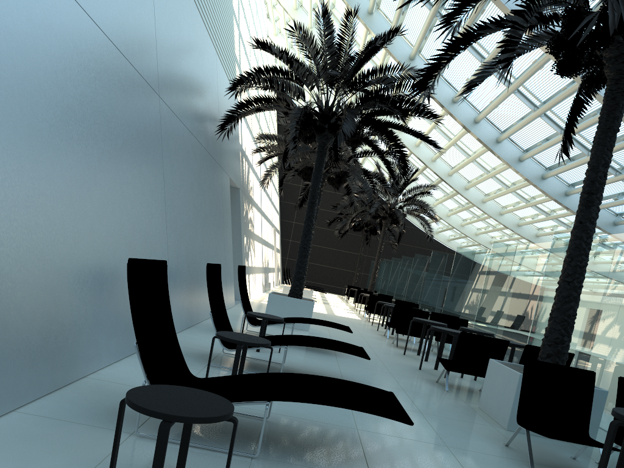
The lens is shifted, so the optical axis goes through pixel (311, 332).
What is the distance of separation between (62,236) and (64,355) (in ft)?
3.16

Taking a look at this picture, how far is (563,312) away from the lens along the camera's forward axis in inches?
242

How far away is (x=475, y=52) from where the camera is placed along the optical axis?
14132 mm

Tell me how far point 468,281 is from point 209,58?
27.1ft

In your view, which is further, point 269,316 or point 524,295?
point 524,295

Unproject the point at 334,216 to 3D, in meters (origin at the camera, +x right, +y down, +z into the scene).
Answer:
(1.50, -7.90, 35.92)

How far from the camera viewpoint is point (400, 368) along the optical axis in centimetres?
876

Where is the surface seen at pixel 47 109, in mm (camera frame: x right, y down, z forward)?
(-2046, -1731, 4114)

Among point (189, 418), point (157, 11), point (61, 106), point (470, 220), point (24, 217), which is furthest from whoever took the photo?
point (470, 220)

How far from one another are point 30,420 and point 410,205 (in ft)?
78.0

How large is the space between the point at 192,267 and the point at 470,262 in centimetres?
805

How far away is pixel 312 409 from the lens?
5.09 metres

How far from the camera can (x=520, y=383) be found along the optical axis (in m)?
5.78

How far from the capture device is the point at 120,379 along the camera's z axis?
15.8 feet

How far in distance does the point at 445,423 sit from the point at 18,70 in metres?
4.83

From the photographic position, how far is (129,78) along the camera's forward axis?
6033 mm

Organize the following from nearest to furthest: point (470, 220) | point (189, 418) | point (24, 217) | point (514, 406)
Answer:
point (189, 418) < point (24, 217) < point (514, 406) < point (470, 220)

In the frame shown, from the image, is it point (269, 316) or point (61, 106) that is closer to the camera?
point (61, 106)

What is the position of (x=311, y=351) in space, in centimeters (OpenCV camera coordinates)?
(0, 31, 869)

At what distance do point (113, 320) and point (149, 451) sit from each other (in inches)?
95.5

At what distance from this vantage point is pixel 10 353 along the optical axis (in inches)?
139

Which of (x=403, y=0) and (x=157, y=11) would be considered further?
(x=403, y=0)

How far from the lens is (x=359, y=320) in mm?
17209
